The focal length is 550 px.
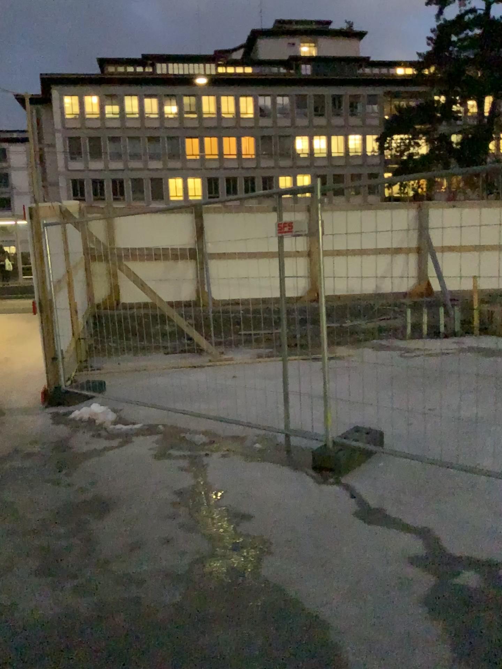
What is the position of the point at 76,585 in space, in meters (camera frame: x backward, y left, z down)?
(-2.62, 0.82, 1.22)

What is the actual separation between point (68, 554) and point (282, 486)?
141 centimetres

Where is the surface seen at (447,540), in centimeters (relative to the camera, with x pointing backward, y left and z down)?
(-292, -104, 113)

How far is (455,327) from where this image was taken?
3.36m

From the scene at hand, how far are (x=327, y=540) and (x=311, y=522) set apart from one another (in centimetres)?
22

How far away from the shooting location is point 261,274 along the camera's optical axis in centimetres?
418

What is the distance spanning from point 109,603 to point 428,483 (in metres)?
2.12

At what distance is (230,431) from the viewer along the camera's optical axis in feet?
15.4

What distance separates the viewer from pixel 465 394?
133 inches

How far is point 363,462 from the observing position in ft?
13.1

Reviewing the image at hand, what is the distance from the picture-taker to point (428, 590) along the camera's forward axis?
2506 mm

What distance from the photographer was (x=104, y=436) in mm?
4859

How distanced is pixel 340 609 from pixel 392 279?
2.00 meters

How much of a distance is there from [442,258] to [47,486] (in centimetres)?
300

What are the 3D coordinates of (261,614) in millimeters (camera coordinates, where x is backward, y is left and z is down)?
(-2369, -49, 1228)

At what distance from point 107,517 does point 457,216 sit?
2.73 meters

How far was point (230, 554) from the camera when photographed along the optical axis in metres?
2.85

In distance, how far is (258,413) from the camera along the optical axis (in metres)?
4.42

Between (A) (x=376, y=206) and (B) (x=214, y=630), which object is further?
(A) (x=376, y=206)
